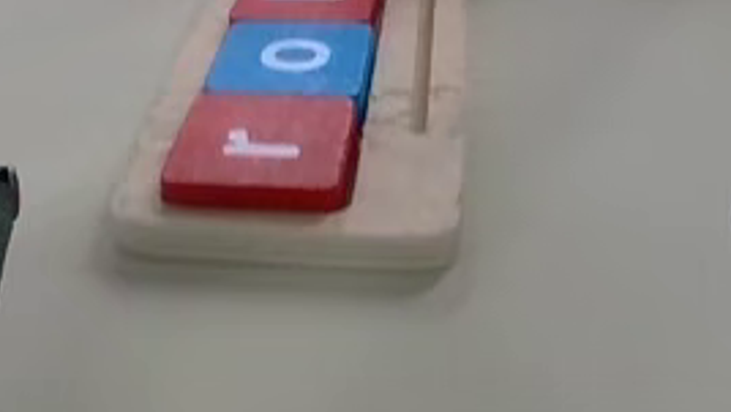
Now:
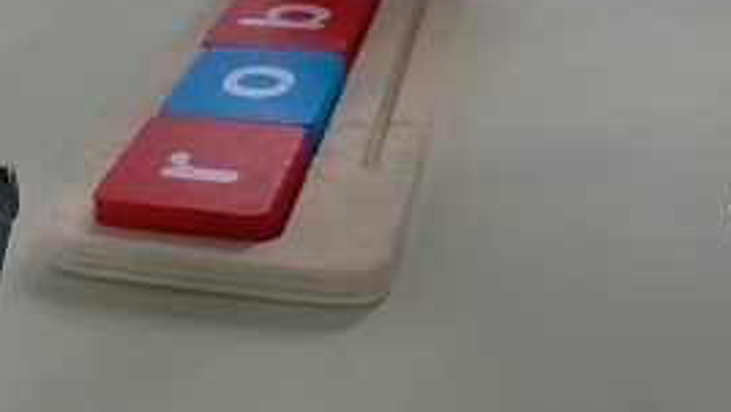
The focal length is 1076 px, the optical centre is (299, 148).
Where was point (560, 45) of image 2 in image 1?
[566, 4]
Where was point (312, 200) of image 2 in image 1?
[371, 170]
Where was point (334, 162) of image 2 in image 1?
[384, 131]
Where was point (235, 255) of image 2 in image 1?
[306, 227]
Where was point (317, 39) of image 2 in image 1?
[341, 9]
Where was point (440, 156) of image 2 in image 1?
[475, 119]
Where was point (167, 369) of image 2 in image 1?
[258, 341]
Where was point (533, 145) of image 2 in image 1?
[561, 104]
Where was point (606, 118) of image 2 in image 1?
[625, 74]
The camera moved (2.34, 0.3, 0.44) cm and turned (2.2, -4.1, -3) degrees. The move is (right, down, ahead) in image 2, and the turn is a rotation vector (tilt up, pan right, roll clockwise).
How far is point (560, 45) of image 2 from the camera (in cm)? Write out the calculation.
Match in image 1: (566, 4)
Lens distortion: small
Corrected for the turn = (566, 4) rotated by (-2.2, 4.1, 3) degrees = (654, 60)
Shift in x = 654 - 560 = 94 px
Pixels from centre = 654 - 299 = 355 px
Depth = (focal length * move right - pixels from centre * move ahead) / shift = (1076 * 2.34 - 355 * 0.44) / 94 = (2517.84 - 156.2) / 94 = 2361.64 / 94 = 25.1 cm
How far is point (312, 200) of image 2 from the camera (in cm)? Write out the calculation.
Match in image 1: (371, 170)
Lens distortion: small
Corrected for the turn = (371, 170) rotated by (-2.2, 4.1, 3) degrees = (447, 218)
Shift in x = 447 - 312 = 135 px
Pixels from centre = 447 - 299 = 148 px
Depth = (focal length * move right - pixels from centre * move ahead) / shift = (1076 * 2.34 - 148 * 0.44) / 135 = (2517.84 - 65.12) / 135 = 2452.72 / 135 = 18.2 cm
